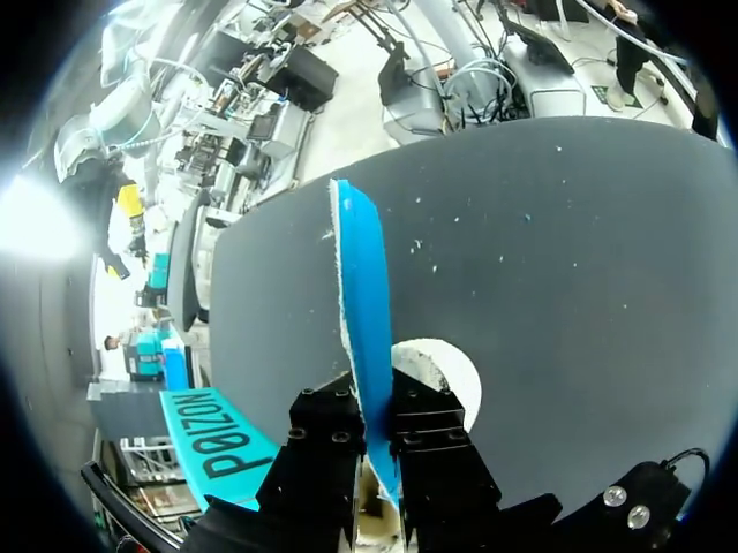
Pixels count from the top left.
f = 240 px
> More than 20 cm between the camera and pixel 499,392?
no
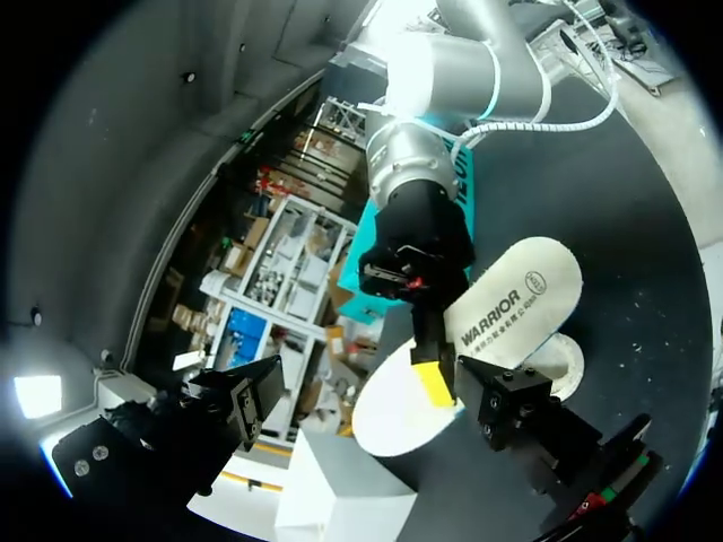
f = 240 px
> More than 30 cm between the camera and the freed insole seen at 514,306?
no
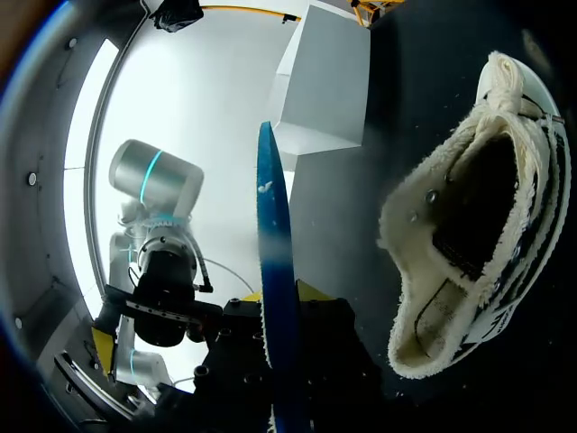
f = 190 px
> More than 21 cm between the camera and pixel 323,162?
yes
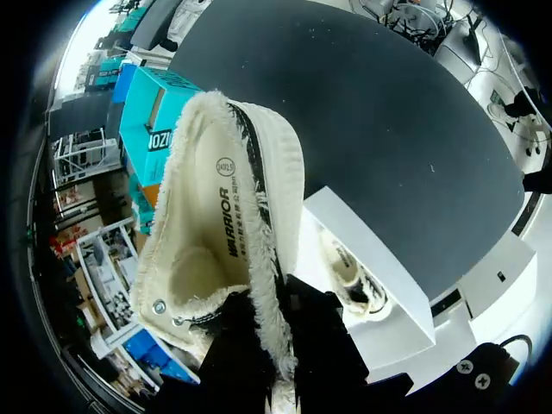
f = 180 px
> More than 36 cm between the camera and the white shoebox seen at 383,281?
no
